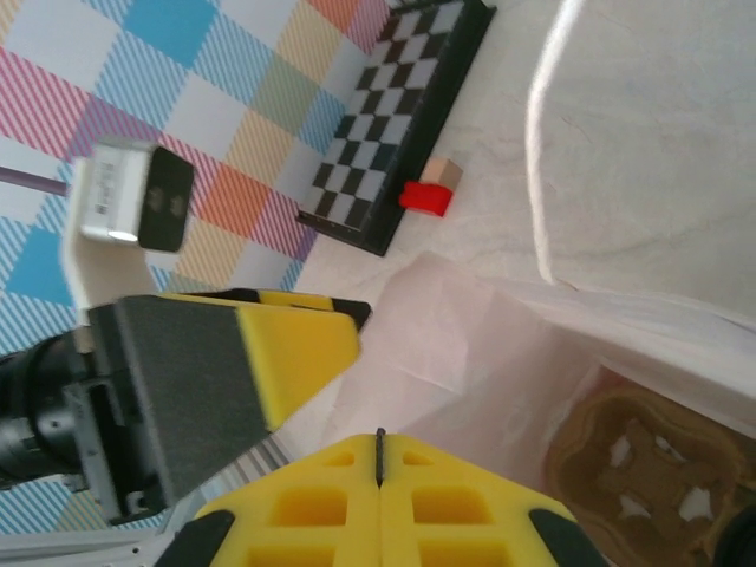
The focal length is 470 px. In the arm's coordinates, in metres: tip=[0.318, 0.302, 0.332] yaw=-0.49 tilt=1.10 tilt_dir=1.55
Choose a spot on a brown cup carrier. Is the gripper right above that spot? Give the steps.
Brown cup carrier: pixel (644, 467)
Where the gripper would land: (703, 494)
Offset right in the image ≈ -0.031 m
Offset up in the image ≈ 0.018 m
Image right, in the arm's axes = (cos(yaw), sin(yaw)) = (cos(-0.49), sin(-0.49)) = (0.882, -0.471)
Image up, in the arm's axes = (-sin(yaw), cos(yaw)) = (0.471, 0.882)
Move = offset right * image right + offset up * image up = -0.031 * (0.882, -0.471) + 0.018 * (0.471, 0.882) = (-0.019, 0.030) m
New position = tip + move = (0.318, 0.302) + (-0.019, 0.030) = (0.299, 0.332) m
Distance to move = sqrt((-0.019)^2 + 0.030^2) = 0.036 m
Lined up (within 0.02 m)? 0.036 >= 0.02, so no
